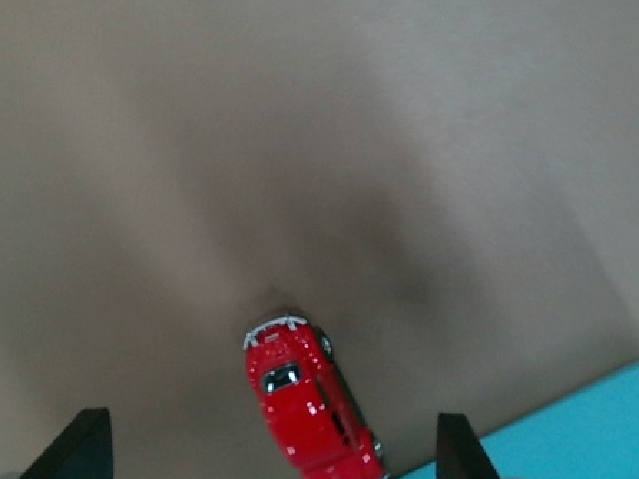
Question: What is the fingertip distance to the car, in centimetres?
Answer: Distance is 12.4 centimetres.

